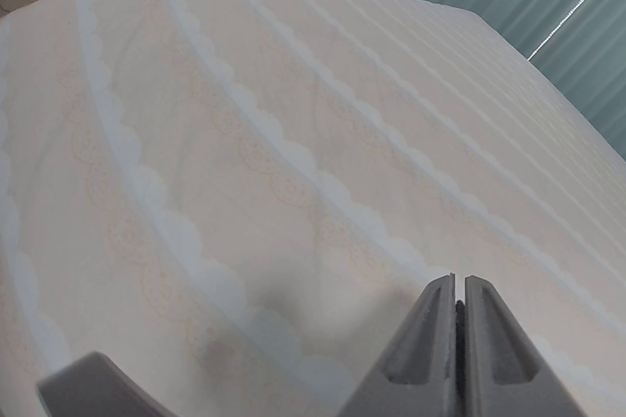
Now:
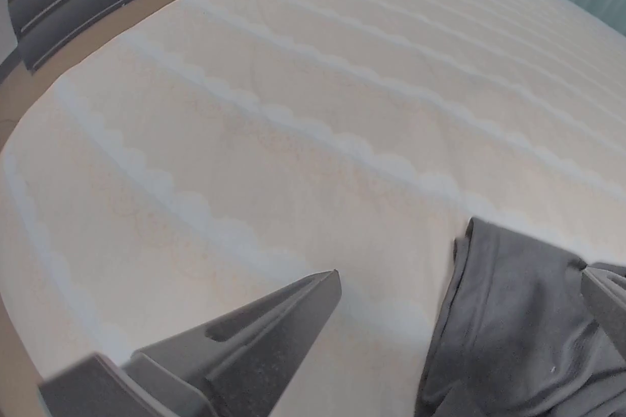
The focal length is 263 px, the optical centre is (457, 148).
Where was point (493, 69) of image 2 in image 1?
[452, 246]
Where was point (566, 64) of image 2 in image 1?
[567, 220]
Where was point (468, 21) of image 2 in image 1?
[450, 131]
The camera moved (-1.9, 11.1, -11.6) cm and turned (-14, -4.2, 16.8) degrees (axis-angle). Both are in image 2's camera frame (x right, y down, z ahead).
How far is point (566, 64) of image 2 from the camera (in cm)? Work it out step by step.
In image 1: (567, 220)
Lens distortion: too large to triangulate
Estimated depth ≈ 40.7 cm
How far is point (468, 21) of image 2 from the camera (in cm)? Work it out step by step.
In image 1: (450, 131)
Lens distortion: too large to triangulate
Estimated depth ≈ 37.1 cm
